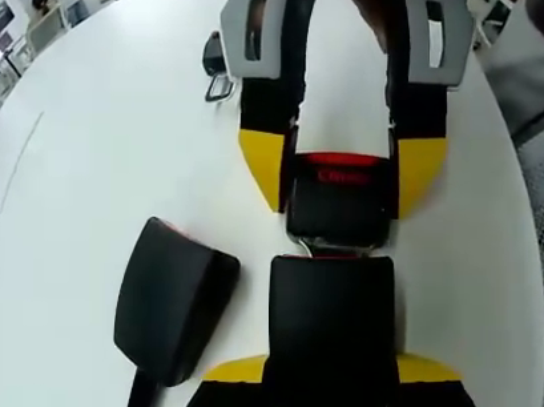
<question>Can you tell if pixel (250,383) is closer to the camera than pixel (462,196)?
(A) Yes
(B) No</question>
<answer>(A) Yes</answer>
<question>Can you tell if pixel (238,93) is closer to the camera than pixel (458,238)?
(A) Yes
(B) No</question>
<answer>(B) No</answer>
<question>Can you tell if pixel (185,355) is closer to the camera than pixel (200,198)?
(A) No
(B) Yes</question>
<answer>(B) Yes</answer>
